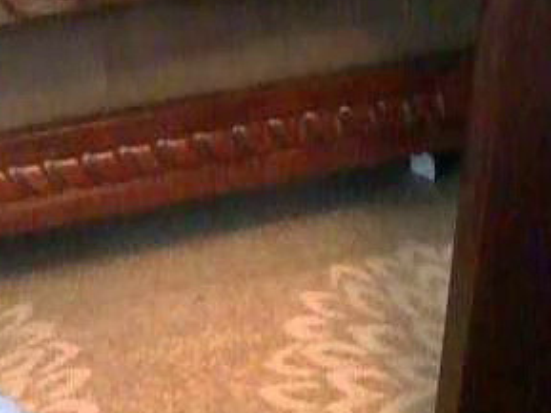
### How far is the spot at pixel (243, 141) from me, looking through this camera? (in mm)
693

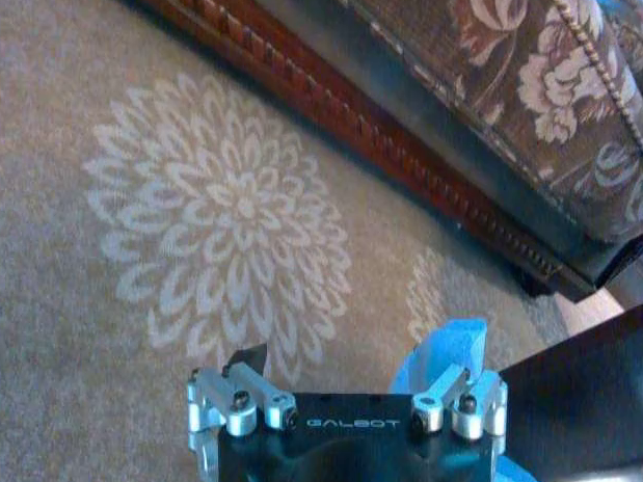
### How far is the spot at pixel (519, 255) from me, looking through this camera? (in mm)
986

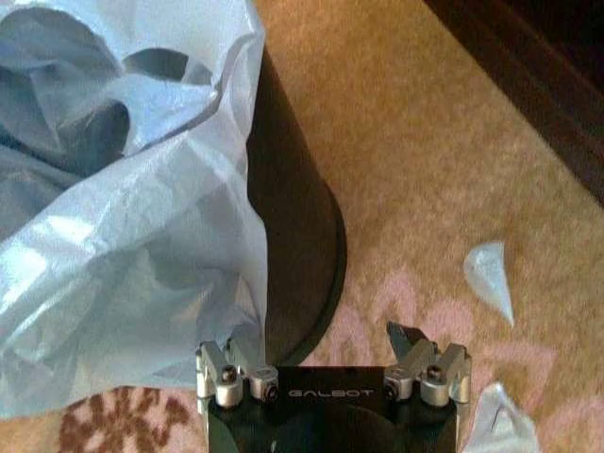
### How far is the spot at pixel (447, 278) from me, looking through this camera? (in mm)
372

